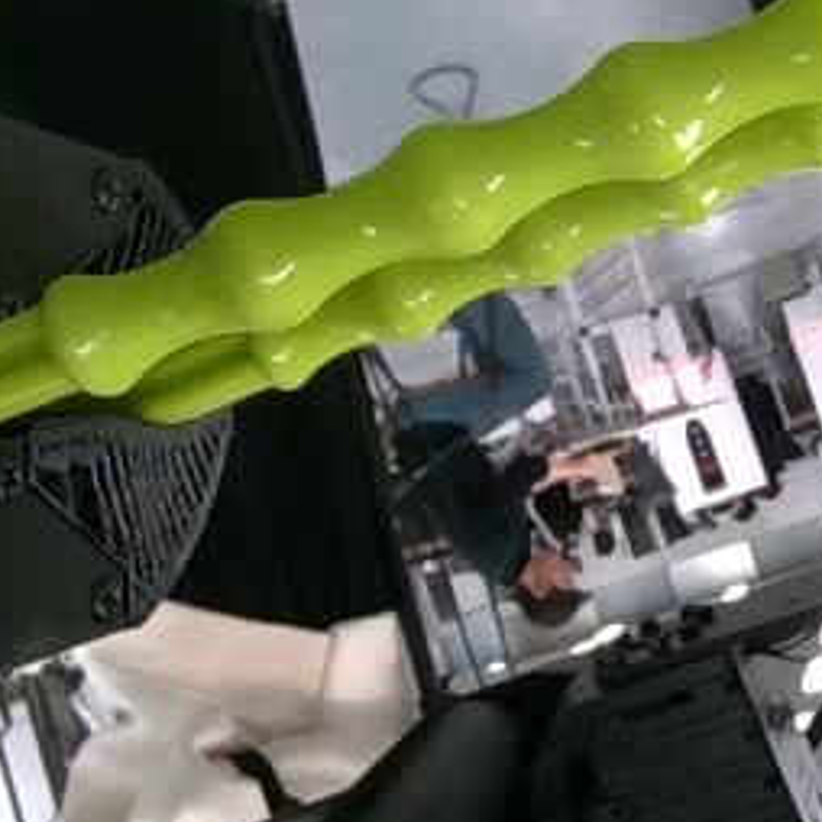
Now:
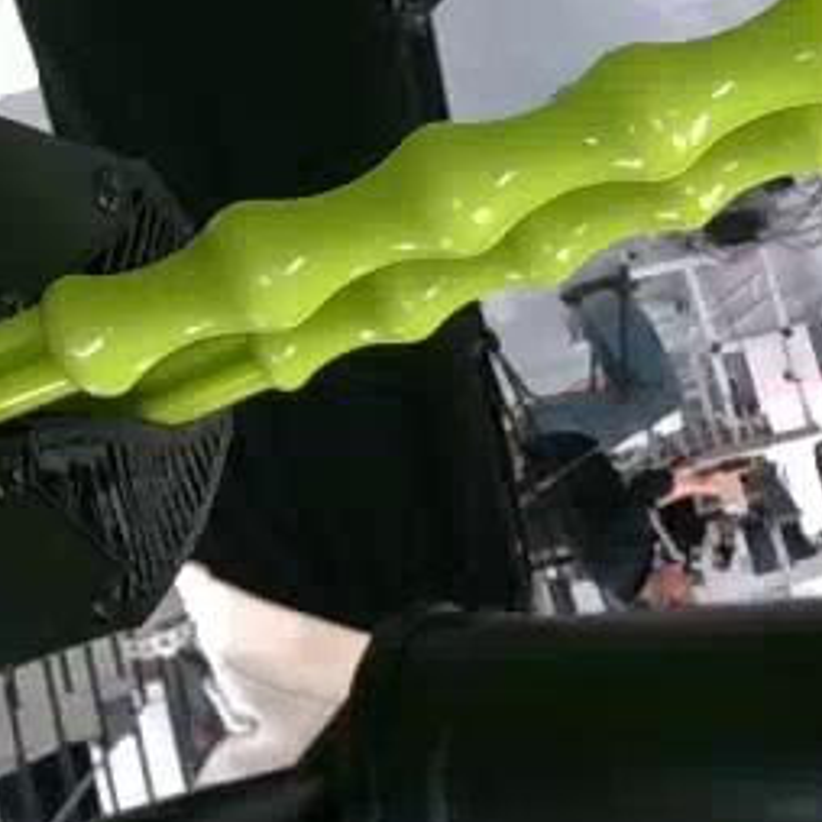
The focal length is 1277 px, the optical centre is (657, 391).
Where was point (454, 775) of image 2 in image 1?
moved
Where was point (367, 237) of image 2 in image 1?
moved
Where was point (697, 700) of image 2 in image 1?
moved
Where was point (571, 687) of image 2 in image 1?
moved
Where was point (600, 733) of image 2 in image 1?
moved
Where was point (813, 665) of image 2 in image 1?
moved
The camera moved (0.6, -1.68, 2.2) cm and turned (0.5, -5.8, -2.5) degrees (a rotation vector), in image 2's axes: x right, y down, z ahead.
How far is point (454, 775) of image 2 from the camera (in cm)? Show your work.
Same point in image 1: it moved, so can't triangulate
Estimated depth ≈ 30.0 cm
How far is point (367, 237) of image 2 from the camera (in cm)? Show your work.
Same point in image 1: it moved, so can't triangulate
Estimated depth ≈ 14.3 cm
